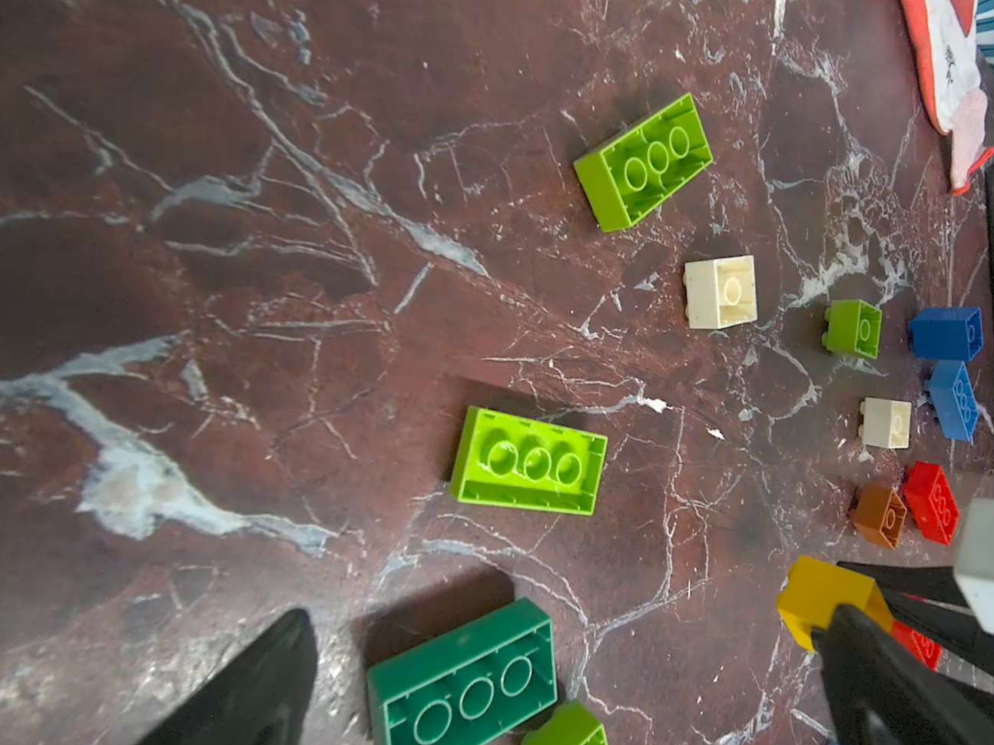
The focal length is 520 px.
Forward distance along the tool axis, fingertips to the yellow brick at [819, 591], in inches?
In the pointing direction, the distance still to close between the jaws and the yellow brick at [819, 591] is 4.1 in.
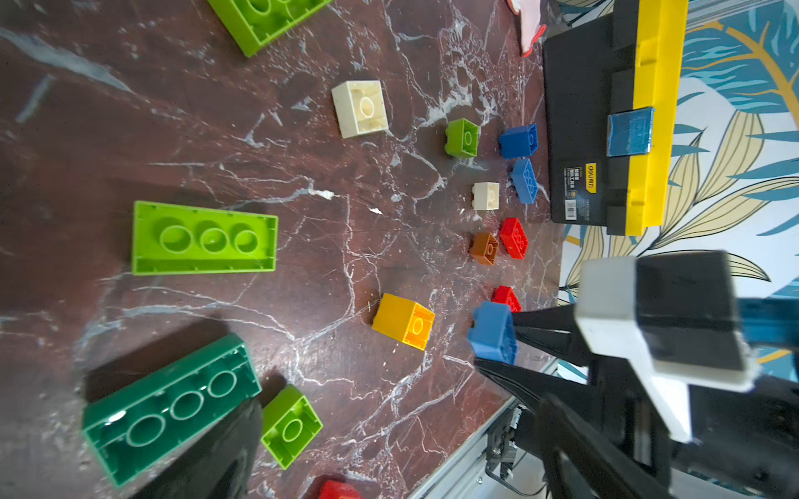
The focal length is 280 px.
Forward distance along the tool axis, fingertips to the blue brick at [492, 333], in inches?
In the pointing direction, the distance still to close between the jaws and the blue brick at [492, 333] is 3.2 in.
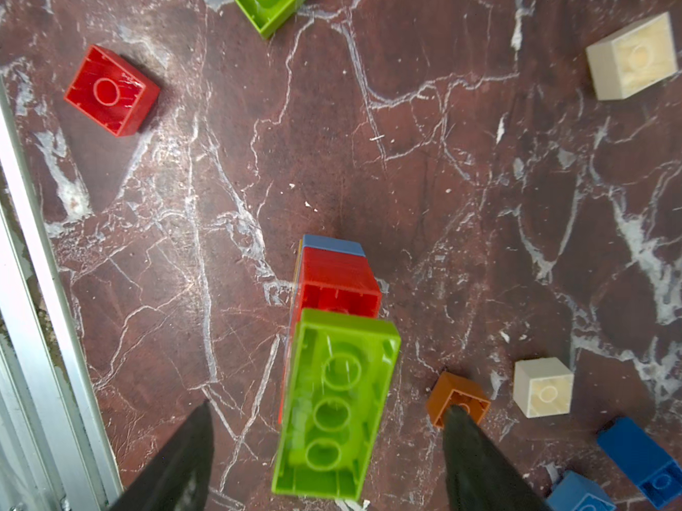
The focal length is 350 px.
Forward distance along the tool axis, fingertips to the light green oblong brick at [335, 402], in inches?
In the pointing direction, the distance still to close between the jaws and the light green oblong brick at [335, 402] is 0.7 in.
